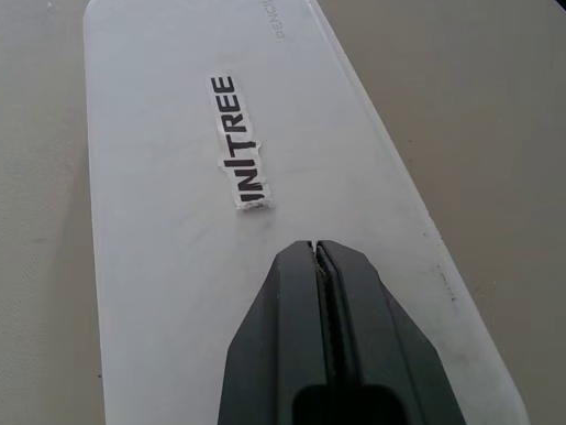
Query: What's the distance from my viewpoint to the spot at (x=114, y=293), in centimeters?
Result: Around 11.1 cm.
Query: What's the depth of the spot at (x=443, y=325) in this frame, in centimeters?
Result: Close to 9.6 cm.
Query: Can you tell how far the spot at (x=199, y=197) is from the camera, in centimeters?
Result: 11.5 cm from the camera.
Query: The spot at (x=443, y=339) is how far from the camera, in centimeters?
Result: Roughly 9.5 cm from the viewpoint.
